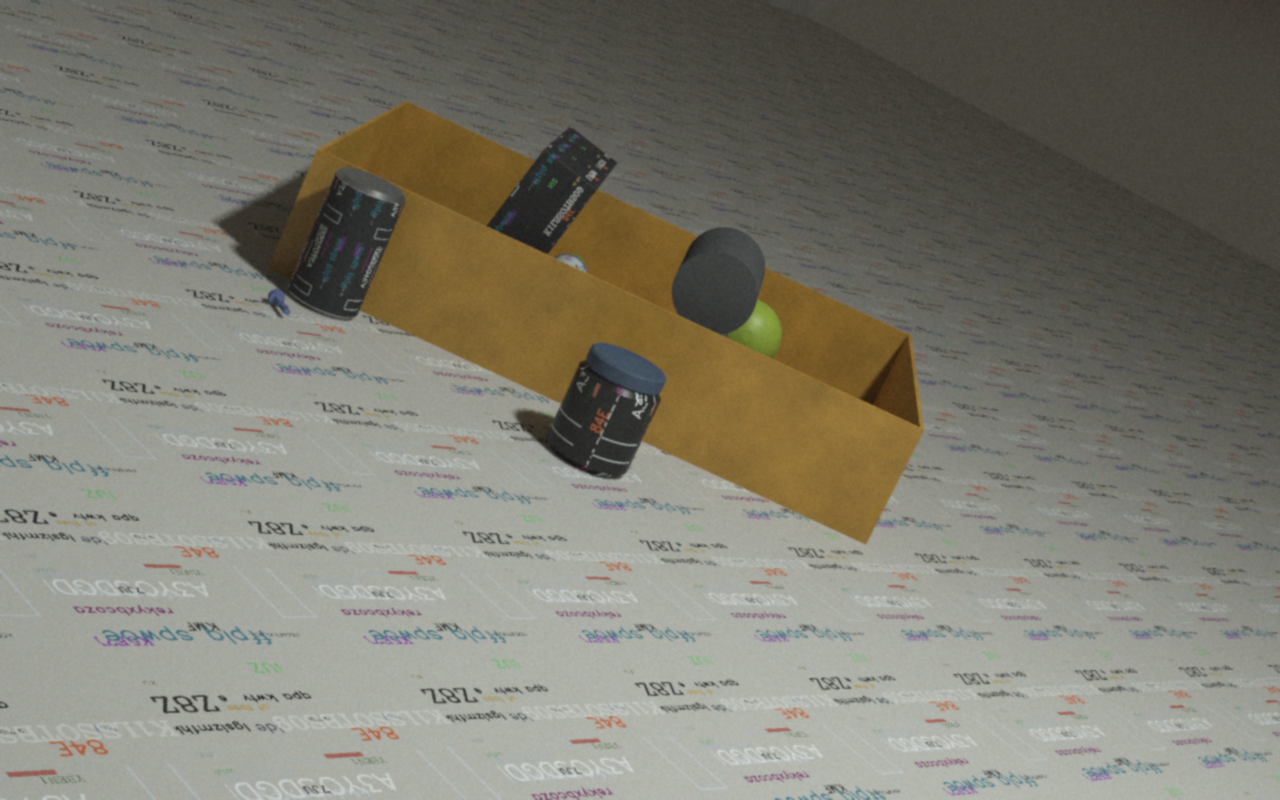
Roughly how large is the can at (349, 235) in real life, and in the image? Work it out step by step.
True span ≈ 13.0 cm
Edge pixels: (317, 312), (375, 175)
Apparent span = √((375 - 317)² + (312 - 175)²) = 149 px
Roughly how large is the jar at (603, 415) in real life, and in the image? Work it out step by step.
True span ≈ 10.8 cm
Edge pixels: (579, 468), (633, 353)
Apparent span = √((633 - 579)² + (468 - 353)²) = 127 px
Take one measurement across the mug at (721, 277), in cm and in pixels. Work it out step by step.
True span ≈ 7.5 cm
Edge pixels: (683, 260), (757, 295)
Apparent span = √((757 - 683)² + (295 - 260)²) = 82 px
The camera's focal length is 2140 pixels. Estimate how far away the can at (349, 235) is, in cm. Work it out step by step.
Depth = focal length · true span / apparent span = 2140 · 13.0 / 149 = 186.7 cm
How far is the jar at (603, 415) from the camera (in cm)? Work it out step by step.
Depth = focal length · true span / apparent span = 2140 · 10.8 / 127 = 182.0 cm
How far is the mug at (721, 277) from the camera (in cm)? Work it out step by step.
Depth = focal length · true span / apparent span = 2140 · 7.5 / 82 = 195.7 cm
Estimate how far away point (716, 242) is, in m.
1.98
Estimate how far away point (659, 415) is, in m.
1.95
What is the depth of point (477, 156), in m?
2.30
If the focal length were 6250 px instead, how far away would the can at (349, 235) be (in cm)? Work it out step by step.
Depth = focal length · true span / apparent span = 6250 · 13.0 / 149 = 545.3 cm
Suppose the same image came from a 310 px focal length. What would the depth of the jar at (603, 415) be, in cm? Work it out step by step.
Depth = focal length · true span / apparent span = 310 · 10.8 / 127 = 26.4 cm
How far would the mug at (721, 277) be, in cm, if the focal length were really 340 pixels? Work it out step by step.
Depth = focal length · true span / apparent span = 340 · 7.5 / 82 = 31.1 cm
